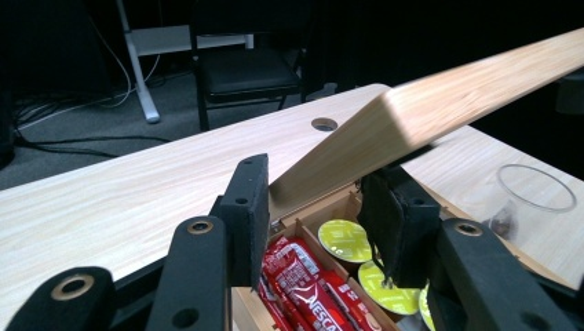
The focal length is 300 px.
Prompt: Pick the nearer of the lid near (x=446, y=88) and the surface at (x=387, y=173). Answer in a sentence.
Response: Of the surface at (x=387, y=173) and the lid near (x=446, y=88), the one nearer the lens is the lid near (x=446, y=88).

Prompt: please estimate depth for the surface at (x=170, y=26)
Answer in centimetres. Answer in a sentence.
Response: The surface at (x=170, y=26) sits 179.3 centimetres from the camera.

Prompt: how far away is the surface at (x=108, y=185) from the camera in this shot
Answer in centimetres. Answer in a sentence.
Response: The surface at (x=108, y=185) has a depth from the camera of 40.4 centimetres.

